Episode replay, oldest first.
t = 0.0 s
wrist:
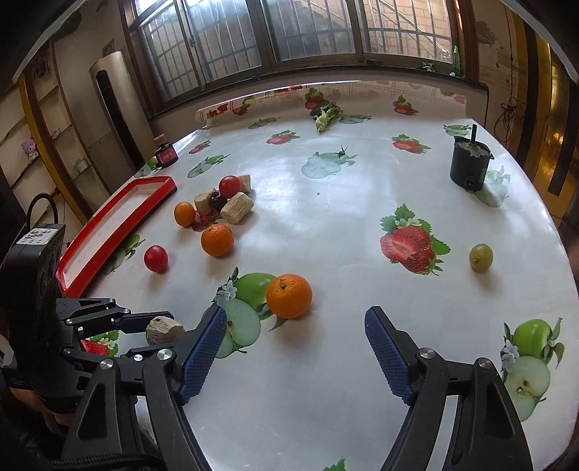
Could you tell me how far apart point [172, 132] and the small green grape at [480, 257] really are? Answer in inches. Approx. 94.2 inches
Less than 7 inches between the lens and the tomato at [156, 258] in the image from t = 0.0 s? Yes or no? No
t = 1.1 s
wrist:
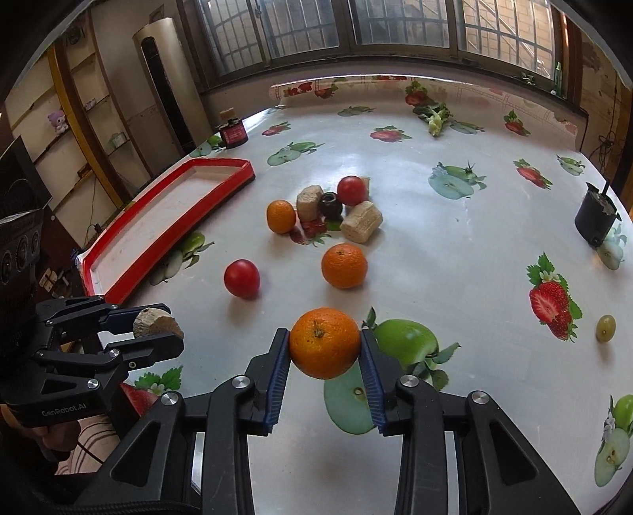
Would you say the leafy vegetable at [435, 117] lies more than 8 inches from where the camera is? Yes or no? Yes
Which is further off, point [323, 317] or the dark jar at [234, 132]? The dark jar at [234, 132]
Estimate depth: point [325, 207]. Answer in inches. Approx. 9.4 inches
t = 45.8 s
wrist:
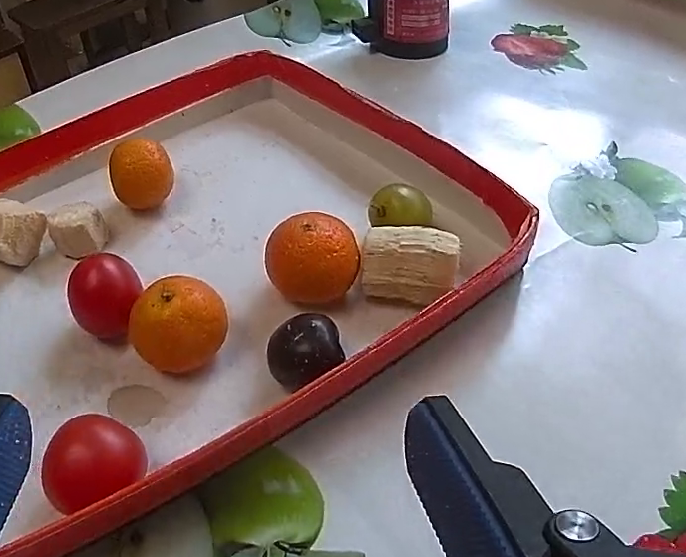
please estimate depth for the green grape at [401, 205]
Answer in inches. Approx. 9.9 inches
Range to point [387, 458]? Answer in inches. Approx. 7.9 inches
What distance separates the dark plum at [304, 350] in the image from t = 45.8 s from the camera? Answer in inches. Approx. 8.1 inches
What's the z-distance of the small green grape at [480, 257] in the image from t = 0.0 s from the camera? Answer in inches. Approx. 5.9 inches
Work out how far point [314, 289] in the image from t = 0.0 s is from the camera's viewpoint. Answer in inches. Approx. 7.5 inches
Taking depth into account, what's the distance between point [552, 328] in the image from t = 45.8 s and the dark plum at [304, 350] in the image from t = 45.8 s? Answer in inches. Approx. 4.1 inches
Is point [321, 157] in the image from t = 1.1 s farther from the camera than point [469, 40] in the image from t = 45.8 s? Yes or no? No
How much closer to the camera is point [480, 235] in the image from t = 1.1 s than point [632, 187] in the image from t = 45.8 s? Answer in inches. 3.6 inches
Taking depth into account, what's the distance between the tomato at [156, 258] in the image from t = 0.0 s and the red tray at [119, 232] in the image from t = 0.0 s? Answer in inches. Approx. 5.7 inches
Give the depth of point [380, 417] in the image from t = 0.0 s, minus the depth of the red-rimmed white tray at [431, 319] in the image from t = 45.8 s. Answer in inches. -3.9 inches
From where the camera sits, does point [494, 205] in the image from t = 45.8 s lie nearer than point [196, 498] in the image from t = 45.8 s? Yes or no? No
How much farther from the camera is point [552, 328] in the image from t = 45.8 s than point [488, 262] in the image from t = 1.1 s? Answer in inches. 2.0 inches
